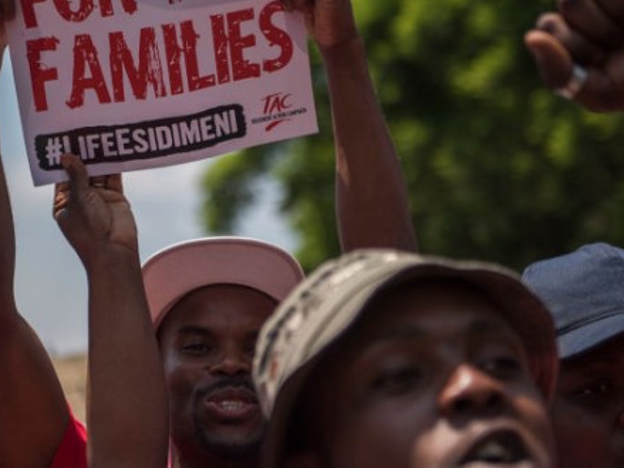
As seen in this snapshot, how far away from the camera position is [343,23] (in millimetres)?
3139

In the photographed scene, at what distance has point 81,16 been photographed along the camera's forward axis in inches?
126

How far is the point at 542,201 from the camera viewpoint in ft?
48.8

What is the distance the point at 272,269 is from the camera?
141 inches

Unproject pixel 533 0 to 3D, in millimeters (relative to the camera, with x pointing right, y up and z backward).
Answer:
(2169, 2291, -15122)

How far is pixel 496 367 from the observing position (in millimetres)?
2313

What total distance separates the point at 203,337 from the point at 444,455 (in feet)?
4.57

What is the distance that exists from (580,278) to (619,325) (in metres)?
0.20

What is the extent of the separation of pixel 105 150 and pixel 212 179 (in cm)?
1966

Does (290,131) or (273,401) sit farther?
(290,131)

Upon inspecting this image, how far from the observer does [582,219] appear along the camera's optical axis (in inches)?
578

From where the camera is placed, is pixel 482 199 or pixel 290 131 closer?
pixel 290 131

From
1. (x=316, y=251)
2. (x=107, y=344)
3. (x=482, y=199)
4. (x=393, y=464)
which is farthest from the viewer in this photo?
(x=316, y=251)

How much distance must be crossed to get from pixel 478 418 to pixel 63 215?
1.17 meters

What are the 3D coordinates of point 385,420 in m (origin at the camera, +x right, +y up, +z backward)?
(0.11, -0.27, -2.26)

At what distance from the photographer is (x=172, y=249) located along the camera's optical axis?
141 inches

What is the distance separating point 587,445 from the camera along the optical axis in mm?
3109

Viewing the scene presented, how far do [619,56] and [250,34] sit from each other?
1.21 metres

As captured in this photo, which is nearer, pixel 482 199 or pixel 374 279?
pixel 374 279

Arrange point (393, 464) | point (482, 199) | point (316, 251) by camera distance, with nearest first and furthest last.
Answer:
point (393, 464), point (482, 199), point (316, 251)

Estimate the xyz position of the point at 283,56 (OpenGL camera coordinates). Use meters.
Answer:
(-0.06, 0.38, -3.23)

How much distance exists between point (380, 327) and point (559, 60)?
49cm

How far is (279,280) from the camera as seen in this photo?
3.56 meters
